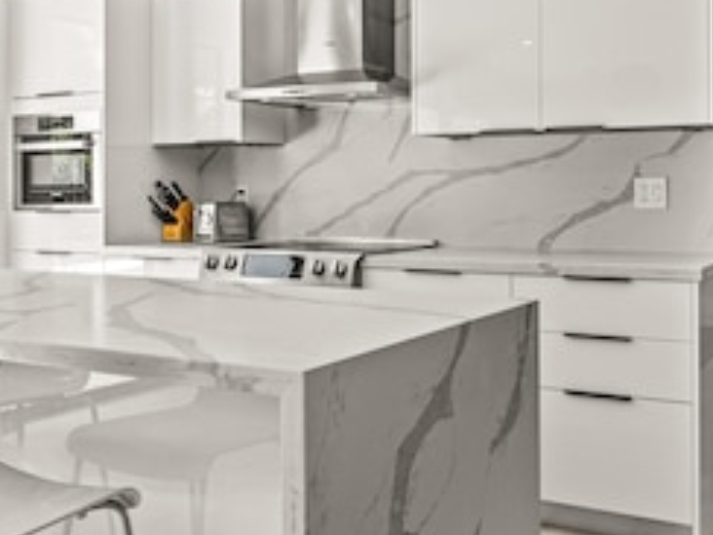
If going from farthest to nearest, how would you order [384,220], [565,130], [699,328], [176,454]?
1. [384,220]
2. [565,130]
3. [699,328]
4. [176,454]

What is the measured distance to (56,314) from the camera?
1.87m

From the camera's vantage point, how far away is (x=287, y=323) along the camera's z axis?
1690mm

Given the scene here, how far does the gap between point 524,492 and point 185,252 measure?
7.80 ft

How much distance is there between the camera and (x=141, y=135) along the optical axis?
4.48m

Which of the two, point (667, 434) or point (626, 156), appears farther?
point (626, 156)

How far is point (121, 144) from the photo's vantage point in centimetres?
438

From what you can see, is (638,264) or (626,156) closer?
(638,264)

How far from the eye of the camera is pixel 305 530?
1.33 metres

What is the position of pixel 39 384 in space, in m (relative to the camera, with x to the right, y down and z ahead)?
(-0.62, 0.22, 1.92)

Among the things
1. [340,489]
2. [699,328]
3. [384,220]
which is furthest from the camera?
[384,220]

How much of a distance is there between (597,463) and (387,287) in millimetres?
946

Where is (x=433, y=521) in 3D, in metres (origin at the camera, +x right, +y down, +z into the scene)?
(0.14, 0.43, 1.61)

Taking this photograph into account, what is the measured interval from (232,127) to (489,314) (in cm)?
270

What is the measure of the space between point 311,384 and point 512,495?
750 mm

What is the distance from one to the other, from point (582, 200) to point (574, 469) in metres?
1.12

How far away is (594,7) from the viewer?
3.18 m

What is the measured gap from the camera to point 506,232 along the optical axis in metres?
3.85

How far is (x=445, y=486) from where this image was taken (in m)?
1.64

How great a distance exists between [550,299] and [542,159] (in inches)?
35.2

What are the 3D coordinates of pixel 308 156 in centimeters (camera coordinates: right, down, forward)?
(-22, -54, 444)

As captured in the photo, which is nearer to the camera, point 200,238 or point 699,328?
point 699,328

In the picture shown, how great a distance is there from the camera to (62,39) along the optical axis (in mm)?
4349
